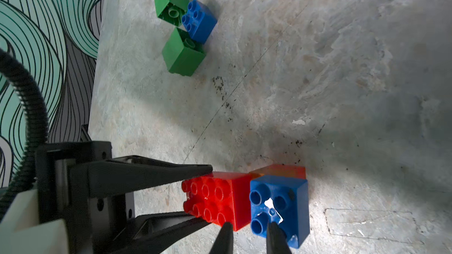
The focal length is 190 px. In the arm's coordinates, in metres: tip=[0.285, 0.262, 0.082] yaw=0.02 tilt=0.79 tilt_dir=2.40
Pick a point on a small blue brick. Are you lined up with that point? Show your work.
Small blue brick: at (282, 193)
Spot straight below the gripper: (262, 221)
Error right in the image: about 0.012 m
Error up in the image: about 0.018 m
Image right, in the arm's axes = (cos(yaw), sin(yaw)) = (cos(0.02), sin(0.02)) = (1.000, 0.020)
Image up, in the arm's axes = (-sin(yaw), cos(yaw)) = (-0.020, 1.000)
Move = error right * image right + error up * image up = 0.012 * (1.000, 0.020) + 0.018 * (-0.020, 1.000) = (0.012, 0.018) m
Goal = tip + move = (0.285, 0.262) + (0.012, 0.018) = (0.297, 0.280) m
Distance to move = sqrt(0.012^2 + 0.018^2) = 0.022 m
Lined up (within 0.02 m)? 0.022 >= 0.02, so no
